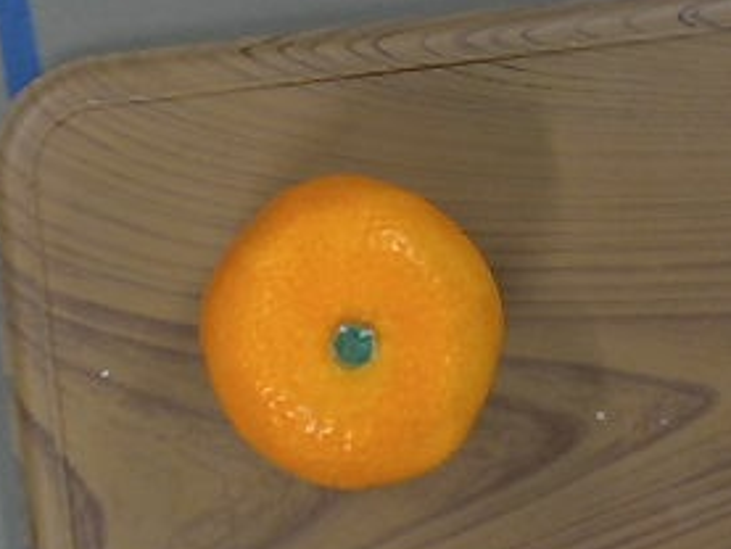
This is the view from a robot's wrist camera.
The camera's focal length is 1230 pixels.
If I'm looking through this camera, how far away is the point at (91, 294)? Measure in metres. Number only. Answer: 0.313
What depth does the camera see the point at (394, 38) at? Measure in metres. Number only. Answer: 0.320
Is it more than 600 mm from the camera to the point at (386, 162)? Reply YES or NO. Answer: NO
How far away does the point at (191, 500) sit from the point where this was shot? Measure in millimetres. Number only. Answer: 317
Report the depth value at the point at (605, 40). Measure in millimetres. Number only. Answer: 323
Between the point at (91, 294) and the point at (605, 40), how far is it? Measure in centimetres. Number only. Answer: 14.9
